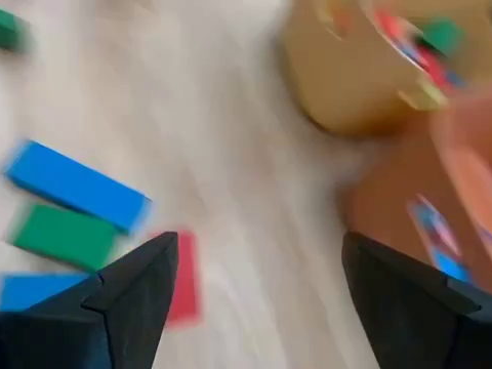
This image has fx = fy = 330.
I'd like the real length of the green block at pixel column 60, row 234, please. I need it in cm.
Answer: 5.6 cm
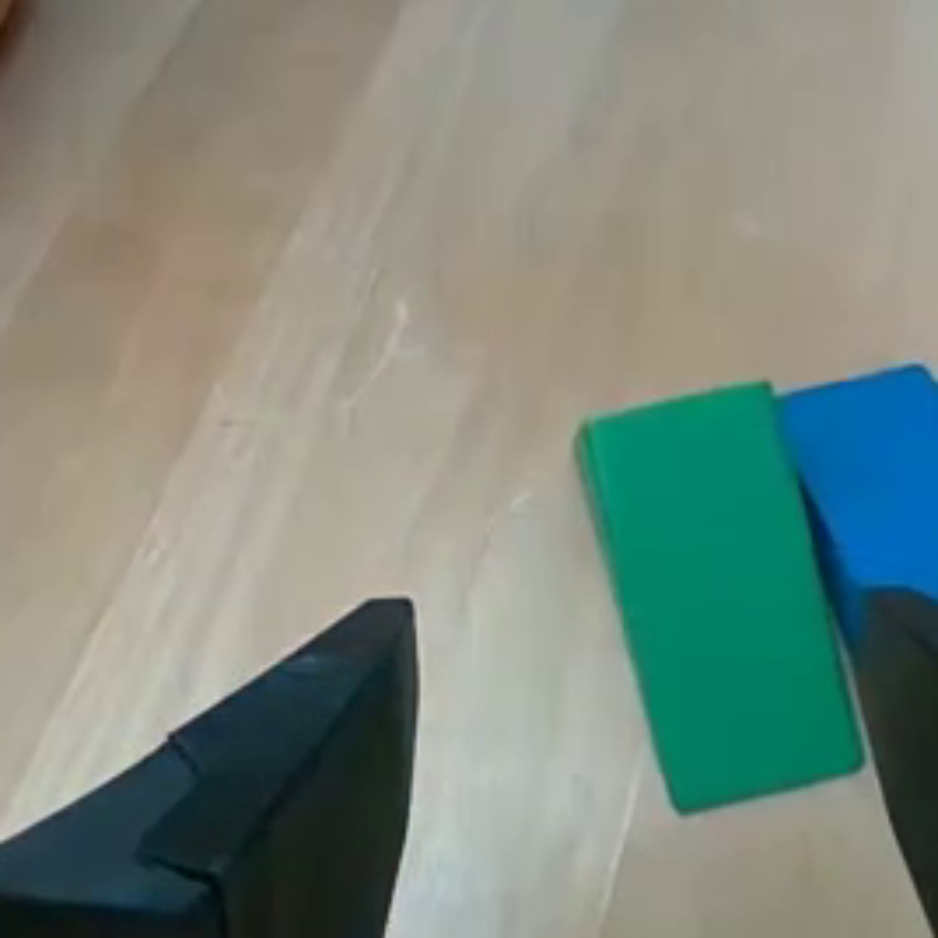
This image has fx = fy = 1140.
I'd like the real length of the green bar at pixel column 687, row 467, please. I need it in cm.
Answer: 6.1 cm
